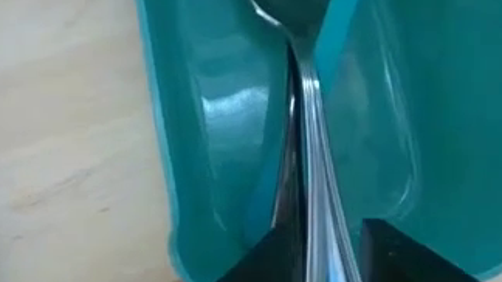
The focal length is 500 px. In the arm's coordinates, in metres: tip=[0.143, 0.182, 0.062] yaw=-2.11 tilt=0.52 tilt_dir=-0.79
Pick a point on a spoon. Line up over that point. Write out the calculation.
Spoon: pixel (312, 151)
Spot straight below the gripper: (325, 241)
Offset right in the image ≈ -0.001 m
Offset up in the image ≈ 0.024 m
Image right, in the arm's axes = (cos(yaw), sin(yaw)) = (cos(-2.11), sin(-2.11)) = (-0.513, -0.858)
Image up, in the arm's axes = (-sin(yaw), cos(yaw)) = (0.858, -0.513)
Move = offset right * image right + offset up * image up = -0.001 * (-0.513, -0.858) + 0.024 * (0.858, -0.513) = (0.021, -0.011) m
Target = tip + move = (0.143, 0.182) + (0.021, -0.011) = (0.164, 0.171) m
Length of the move = sqrt(0.021^2 + (-0.011)^2) = 0.024 m
Lined up already (within 0.02 m)? 0.024 >= 0.02, so no
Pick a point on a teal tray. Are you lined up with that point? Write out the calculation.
Teal tray: pixel (498, 104)
Spot straight below the gripper: (325, 241)
Offset right in the image ≈ 0.055 m
Offset up in the image ≈ 0.039 m
Image right, in the arm's axes = (cos(yaw), sin(yaw)) = (cos(-2.11), sin(-2.11)) = (-0.513, -0.858)
Image up, in the arm's axes = (-sin(yaw), cos(yaw)) = (0.858, -0.513)
Move = offset right * image right + offset up * image up = 0.055 * (-0.513, -0.858) + 0.039 * (0.858, -0.513) = (0.005, -0.067) m
Target = tip + move = (0.143, 0.182) + (0.005, -0.067) = (0.148, 0.115) m
Length of the move = sqrt(0.005^2 + (-0.067)^2) = 0.067 m
Lined up (within 0.02 m)? 0.067 >= 0.02, so no
